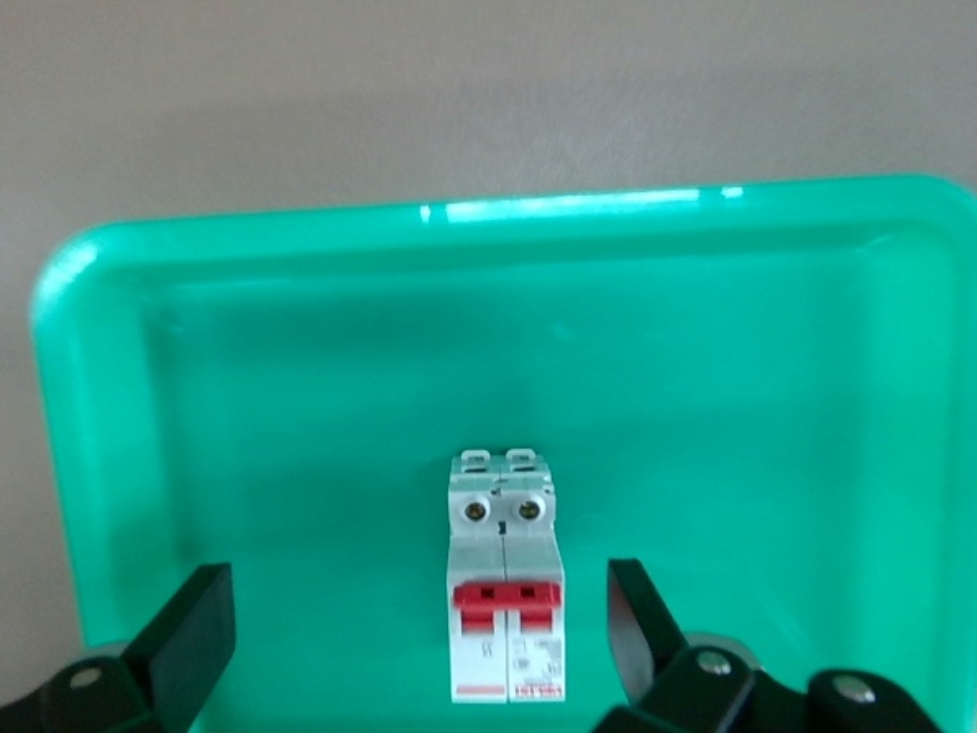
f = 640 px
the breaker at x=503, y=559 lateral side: Right.
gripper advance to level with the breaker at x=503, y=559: 3 cm.
